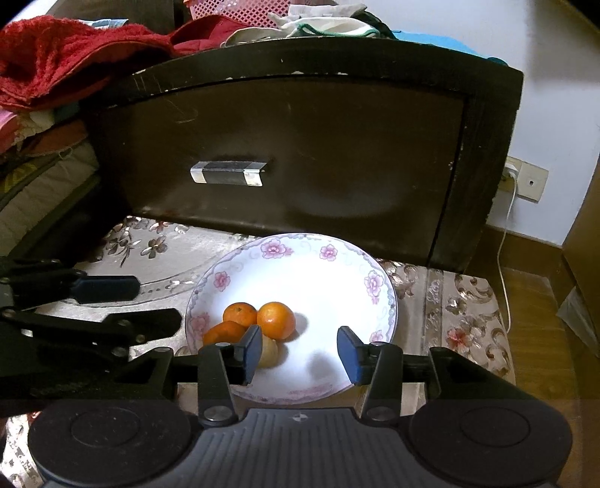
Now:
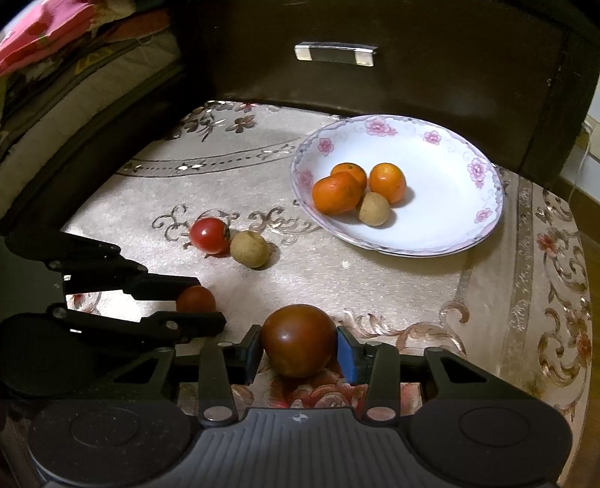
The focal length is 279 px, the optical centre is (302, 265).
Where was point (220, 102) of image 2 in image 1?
[137, 219]
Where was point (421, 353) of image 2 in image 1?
hidden
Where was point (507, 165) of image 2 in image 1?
[414, 259]
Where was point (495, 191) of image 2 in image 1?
[389, 309]
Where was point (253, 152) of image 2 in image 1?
[162, 283]
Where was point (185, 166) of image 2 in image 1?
hidden
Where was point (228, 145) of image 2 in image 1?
[142, 273]
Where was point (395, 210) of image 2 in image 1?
[286, 345]
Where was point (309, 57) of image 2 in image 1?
[204, 180]
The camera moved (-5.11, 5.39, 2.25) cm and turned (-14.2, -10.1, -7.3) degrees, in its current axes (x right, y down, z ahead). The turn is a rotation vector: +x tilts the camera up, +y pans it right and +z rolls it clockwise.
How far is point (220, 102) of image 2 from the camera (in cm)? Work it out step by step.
Same point in image 1: (137, 219)
Lens distortion: too large to triangulate
Depth by eye ~ 36.8 cm
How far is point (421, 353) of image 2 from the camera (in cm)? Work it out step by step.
Same point in image 1: hidden, so can't triangulate
Depth by eye ~ 15.6 cm
